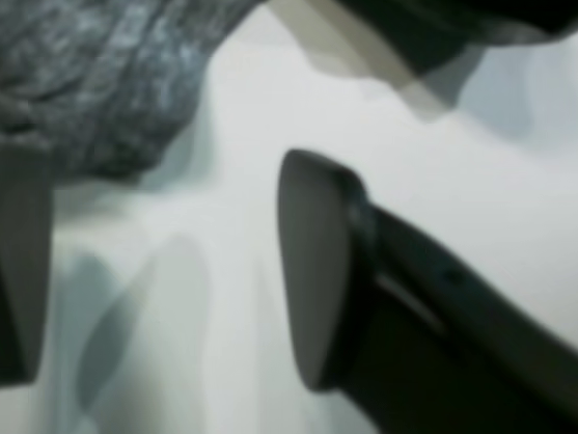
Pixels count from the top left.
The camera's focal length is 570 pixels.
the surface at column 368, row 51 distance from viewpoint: 156 mm
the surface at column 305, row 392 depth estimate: 139 mm
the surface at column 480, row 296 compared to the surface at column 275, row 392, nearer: The surface at column 480, row 296
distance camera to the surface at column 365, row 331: 89 mm
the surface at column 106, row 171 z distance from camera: 130 mm
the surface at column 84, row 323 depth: 125 mm
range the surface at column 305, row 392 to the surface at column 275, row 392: 8 mm
